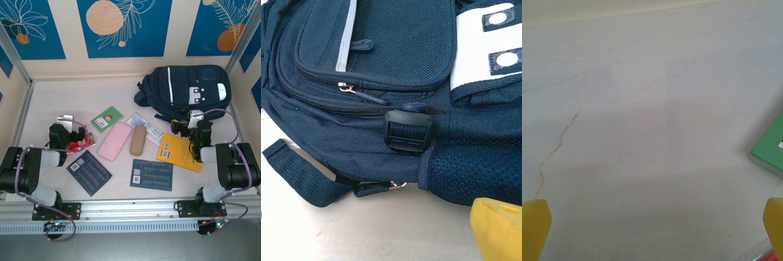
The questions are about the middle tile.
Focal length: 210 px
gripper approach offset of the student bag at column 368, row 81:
4in.
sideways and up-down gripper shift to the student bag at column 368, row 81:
Right: 0in / up: 1in.
